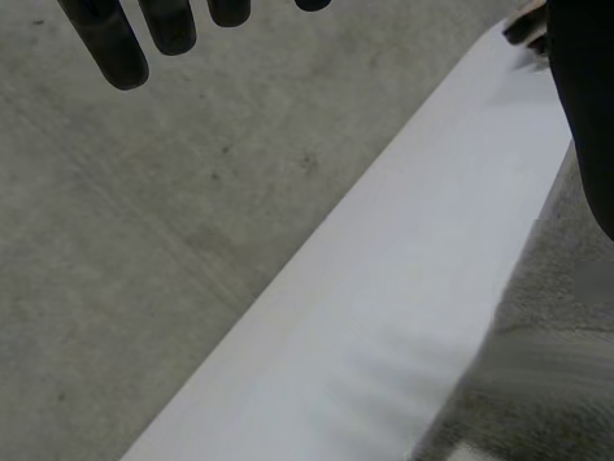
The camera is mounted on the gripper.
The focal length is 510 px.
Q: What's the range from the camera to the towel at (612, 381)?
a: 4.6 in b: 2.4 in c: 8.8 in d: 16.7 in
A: c: 8.8 in
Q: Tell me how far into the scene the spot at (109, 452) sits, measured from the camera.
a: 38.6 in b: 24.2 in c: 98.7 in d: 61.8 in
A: b: 24.2 in
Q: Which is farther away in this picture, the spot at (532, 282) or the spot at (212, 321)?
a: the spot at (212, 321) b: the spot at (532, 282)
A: a: the spot at (212, 321)
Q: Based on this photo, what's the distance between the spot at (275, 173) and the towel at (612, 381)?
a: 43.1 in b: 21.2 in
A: b: 21.2 in
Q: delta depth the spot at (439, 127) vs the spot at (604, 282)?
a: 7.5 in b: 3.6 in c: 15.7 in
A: c: 15.7 in
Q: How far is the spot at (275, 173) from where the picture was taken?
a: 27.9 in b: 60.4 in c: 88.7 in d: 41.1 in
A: a: 27.9 in
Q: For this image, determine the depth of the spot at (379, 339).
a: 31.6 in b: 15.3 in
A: b: 15.3 in
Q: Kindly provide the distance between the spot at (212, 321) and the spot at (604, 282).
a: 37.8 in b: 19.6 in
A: b: 19.6 in
